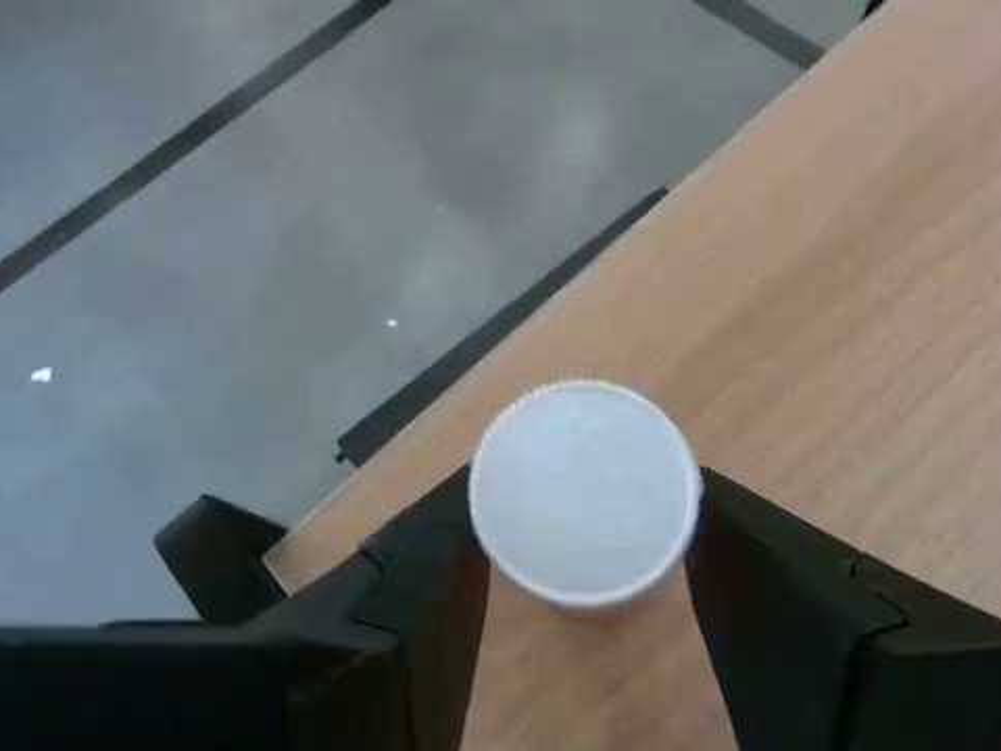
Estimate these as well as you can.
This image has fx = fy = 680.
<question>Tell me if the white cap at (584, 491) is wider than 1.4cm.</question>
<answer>Yes</answer>
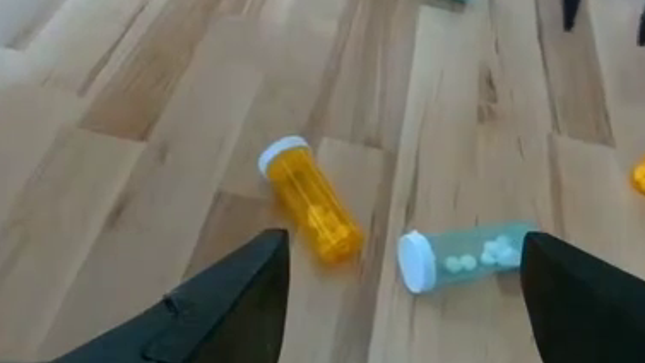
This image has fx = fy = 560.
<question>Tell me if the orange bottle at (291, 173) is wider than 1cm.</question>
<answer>Yes</answer>
